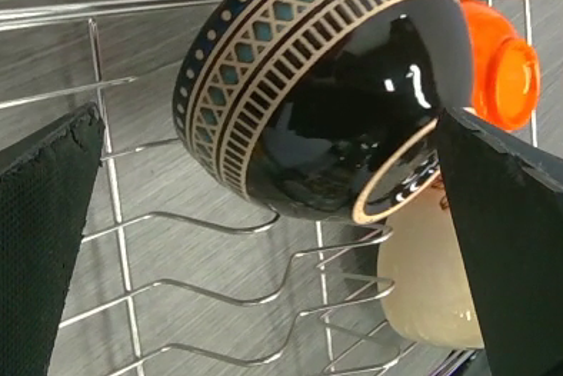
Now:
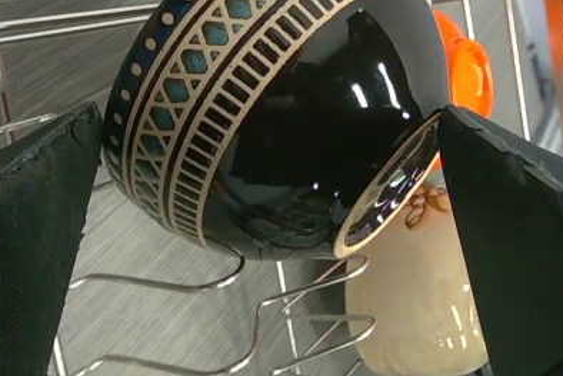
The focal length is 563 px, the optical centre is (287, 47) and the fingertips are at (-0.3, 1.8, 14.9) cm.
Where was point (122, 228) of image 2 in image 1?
[186, 175]
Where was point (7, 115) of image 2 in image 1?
[99, 74]
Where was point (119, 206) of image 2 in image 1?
[187, 156]
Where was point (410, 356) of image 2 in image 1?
[433, 324]
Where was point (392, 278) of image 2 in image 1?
[422, 251]
